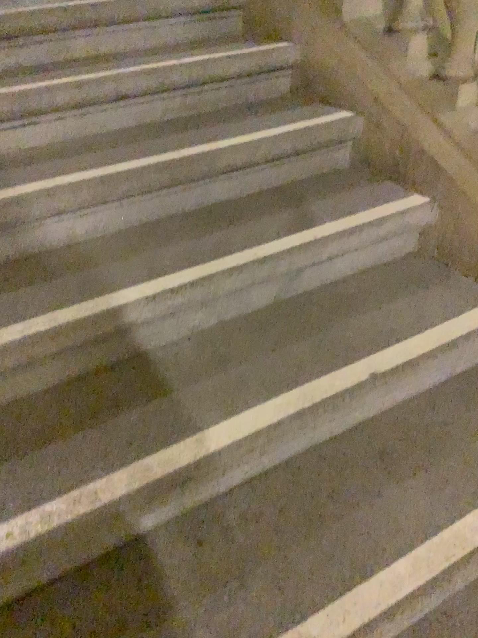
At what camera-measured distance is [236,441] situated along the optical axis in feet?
3.16

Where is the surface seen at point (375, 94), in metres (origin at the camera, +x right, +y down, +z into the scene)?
(0.38, -0.59, 1.44)

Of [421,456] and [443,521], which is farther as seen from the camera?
[421,456]

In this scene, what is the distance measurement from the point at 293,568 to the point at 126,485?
0.33m

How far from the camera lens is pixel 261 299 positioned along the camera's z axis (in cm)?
129

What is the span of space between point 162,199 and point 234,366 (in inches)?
20.0

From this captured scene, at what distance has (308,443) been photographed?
106cm

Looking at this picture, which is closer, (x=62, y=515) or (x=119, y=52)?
(x=62, y=515)

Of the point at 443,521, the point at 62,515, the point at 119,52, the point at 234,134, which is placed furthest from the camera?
the point at 119,52

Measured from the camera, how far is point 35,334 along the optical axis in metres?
1.01

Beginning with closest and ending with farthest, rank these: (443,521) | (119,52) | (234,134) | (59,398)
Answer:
(443,521) < (59,398) < (234,134) < (119,52)

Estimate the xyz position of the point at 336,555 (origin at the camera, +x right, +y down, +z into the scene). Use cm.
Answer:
(17, 43, 94)

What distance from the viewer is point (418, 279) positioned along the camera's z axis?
1373 millimetres

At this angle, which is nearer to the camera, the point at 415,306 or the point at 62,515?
the point at 62,515

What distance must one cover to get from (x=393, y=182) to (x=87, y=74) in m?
0.90

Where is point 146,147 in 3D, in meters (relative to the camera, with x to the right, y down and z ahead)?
(-0.24, -0.44, 1.42)

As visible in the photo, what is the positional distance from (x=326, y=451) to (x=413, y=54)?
110 centimetres

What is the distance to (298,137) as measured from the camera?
1.46 m

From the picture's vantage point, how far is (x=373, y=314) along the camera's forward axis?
1264 mm

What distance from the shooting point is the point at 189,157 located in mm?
1352

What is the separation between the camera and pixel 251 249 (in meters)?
1.23

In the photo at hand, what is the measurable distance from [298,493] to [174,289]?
486 mm

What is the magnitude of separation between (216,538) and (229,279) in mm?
526
